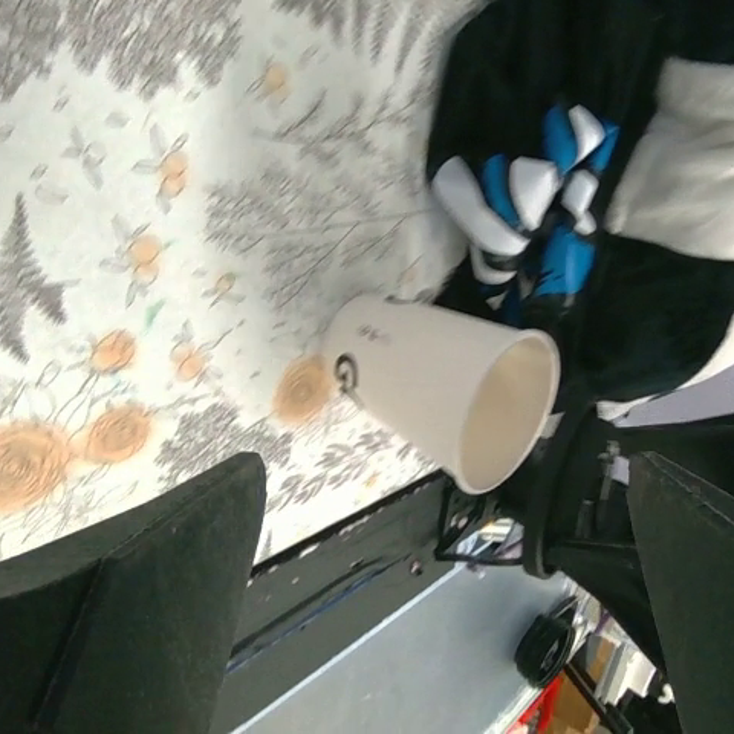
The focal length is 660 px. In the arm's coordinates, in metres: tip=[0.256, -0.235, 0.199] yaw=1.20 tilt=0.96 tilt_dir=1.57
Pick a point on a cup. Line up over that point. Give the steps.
Cup: at (453, 375)
Where the gripper would land: (56, 263)
Gap right in the picture ≈ 0.118 m
Gap up in the picture ≈ -0.072 m
Picture right, in the arm's axes = (cos(yaw), sin(yaw)) = (cos(1.20), sin(1.20)) = (0.362, 0.932)
Picture up, in the arm's axes = (-sin(yaw), cos(yaw)) = (-0.932, 0.362)
Move = gap right × picture right + gap up × picture up = 0.118 × (0.362, 0.932) + (-0.072) × (-0.932, 0.362) = (0.110, 0.084) m
New position = tip + move = (0.256, -0.235) + (0.110, 0.084) = (0.366, -0.151) m
Length of the move = √(0.110² + 0.084²) = 0.138 m
Already lined up (within 0.02 m)? 0.138 ≥ 0.02, so no
